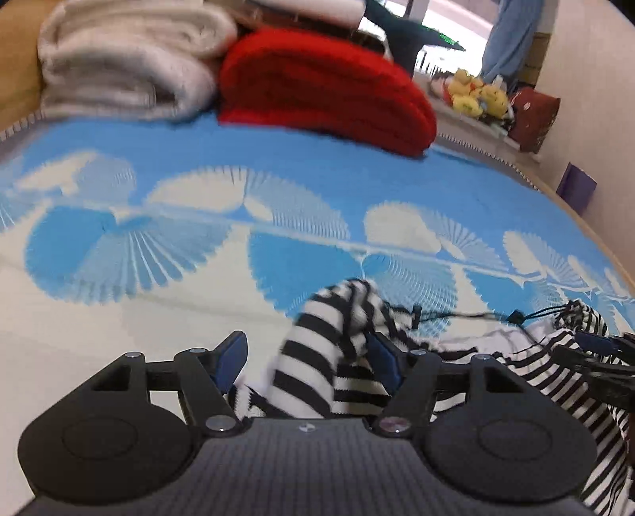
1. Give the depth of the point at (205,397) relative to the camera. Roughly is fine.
Around 7 centimetres.
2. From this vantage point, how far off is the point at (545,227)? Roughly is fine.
67 centimetres, roughly.
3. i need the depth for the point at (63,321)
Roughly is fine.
19 centimetres, roughly.
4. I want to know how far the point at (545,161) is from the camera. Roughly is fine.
Estimated at 117 centimetres.
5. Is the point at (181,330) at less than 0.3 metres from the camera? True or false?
true
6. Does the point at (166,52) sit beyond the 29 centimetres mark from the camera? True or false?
true
